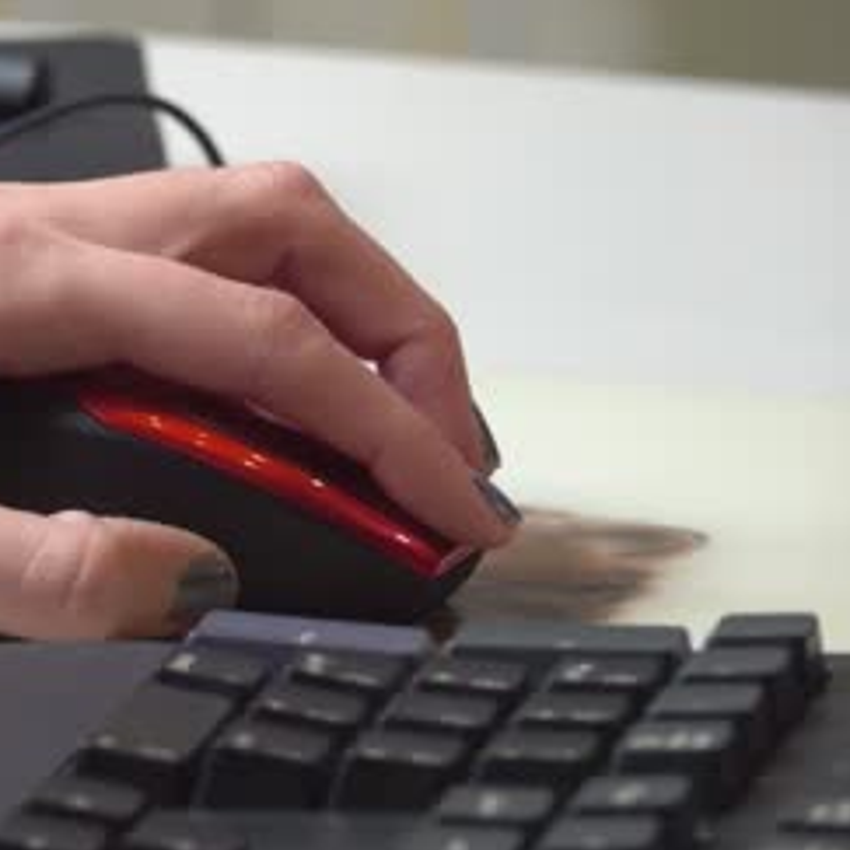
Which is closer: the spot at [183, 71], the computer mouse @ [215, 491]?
computer mouse @ [215, 491]
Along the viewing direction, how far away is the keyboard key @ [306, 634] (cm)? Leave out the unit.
75.3
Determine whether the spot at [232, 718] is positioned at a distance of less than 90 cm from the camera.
yes
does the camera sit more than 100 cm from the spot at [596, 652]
no
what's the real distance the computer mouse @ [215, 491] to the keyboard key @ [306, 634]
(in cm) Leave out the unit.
9.4
